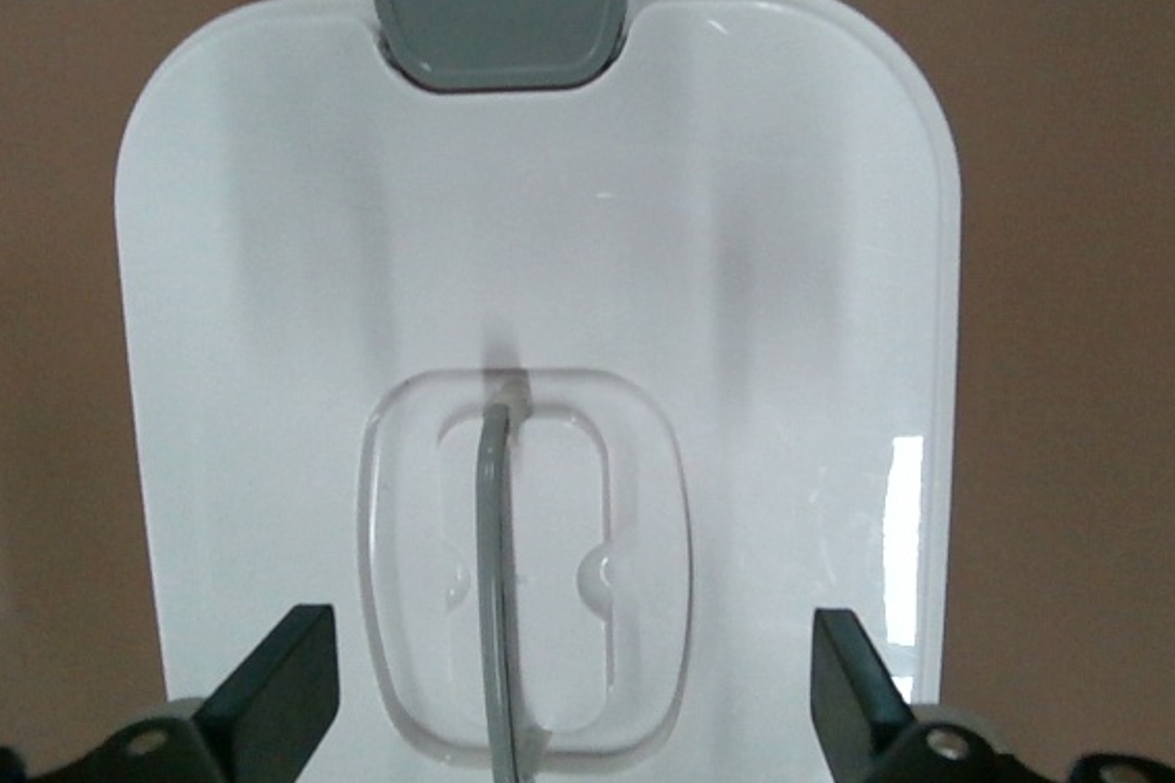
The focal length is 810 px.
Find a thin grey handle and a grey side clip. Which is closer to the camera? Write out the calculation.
Thin grey handle: at (515, 738), depth ≈ 24.1 cm
Grey side clip: at (486, 26), depth ≈ 19.7 cm
Compare the depths: 19.7 < 24.1
Closer to the camera: grey side clip
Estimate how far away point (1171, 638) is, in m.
0.36
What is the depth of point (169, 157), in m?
0.21
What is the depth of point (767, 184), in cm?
20.3
